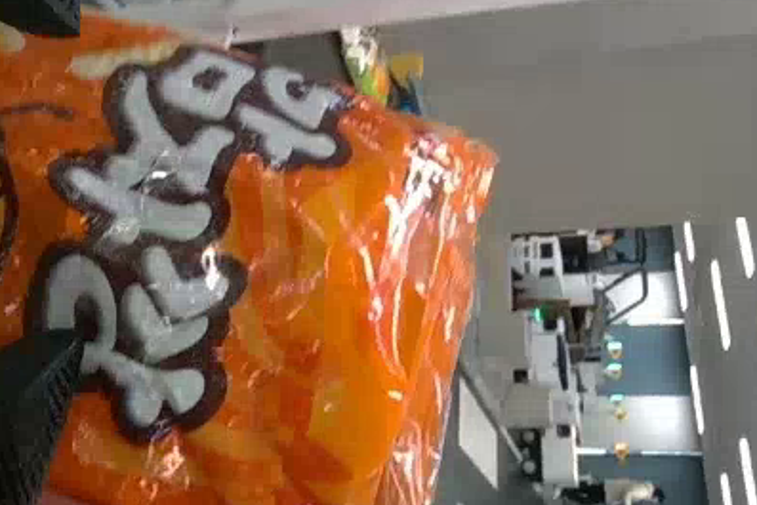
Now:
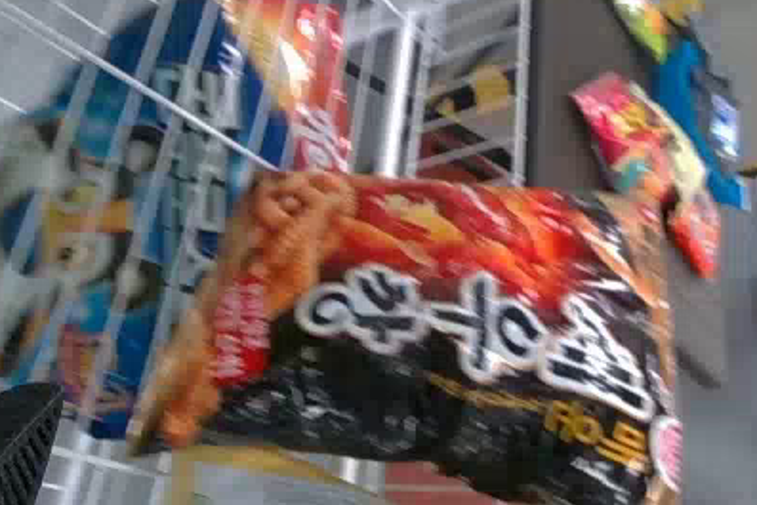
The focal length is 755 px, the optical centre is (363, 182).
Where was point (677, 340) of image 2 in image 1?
hidden
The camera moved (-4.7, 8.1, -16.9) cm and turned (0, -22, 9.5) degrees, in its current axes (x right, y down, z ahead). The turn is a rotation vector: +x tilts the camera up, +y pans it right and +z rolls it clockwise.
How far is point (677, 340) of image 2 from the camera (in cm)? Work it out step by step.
Match in image 1: hidden, so can't triangulate
Depth by eye ≈ 129.4 cm
